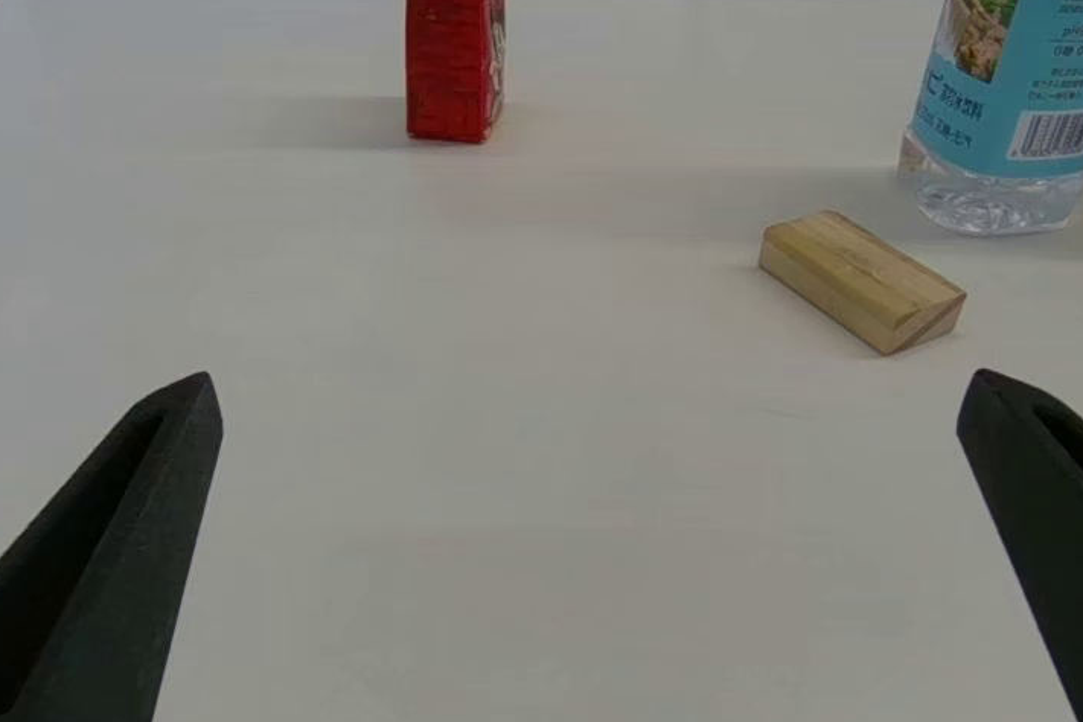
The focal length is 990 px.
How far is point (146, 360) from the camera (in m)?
0.292
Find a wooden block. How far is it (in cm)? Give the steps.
Position in the image: (837, 264)
Endpoints: (775, 223), (941, 334)
Size in pixels = √((941 - 775)² + (334 - 223)²) = 200 px
True size ≈ 6.5 cm
Distance = focal length · true size / size in pixels = 990 · 6.5 / 200 = 32.2 cm
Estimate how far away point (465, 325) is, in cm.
31.0
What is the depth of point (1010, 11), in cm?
31.4
